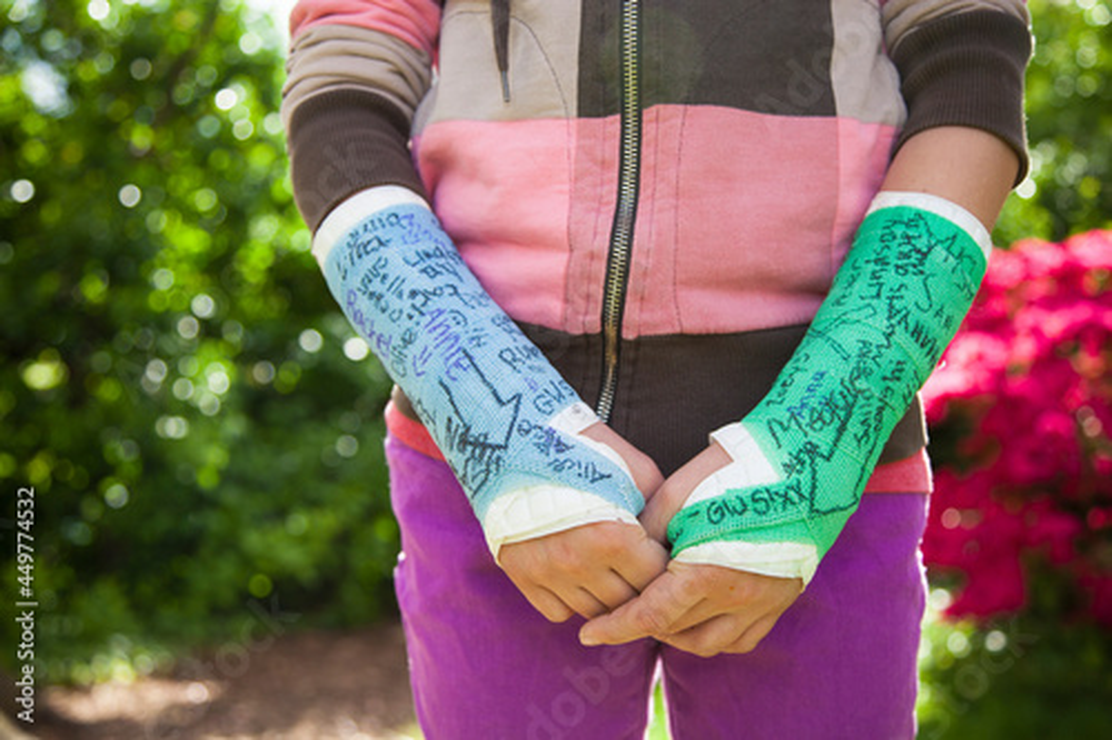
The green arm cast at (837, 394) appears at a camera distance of 68.8 centimeters.
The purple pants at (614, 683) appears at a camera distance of 76.0 centimeters.
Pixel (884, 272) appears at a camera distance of 70.8 centimeters.
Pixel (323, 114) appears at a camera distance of 77.2 centimeters.
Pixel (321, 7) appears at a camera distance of 78.8 centimeters.
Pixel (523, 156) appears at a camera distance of 75.2 centimeters.
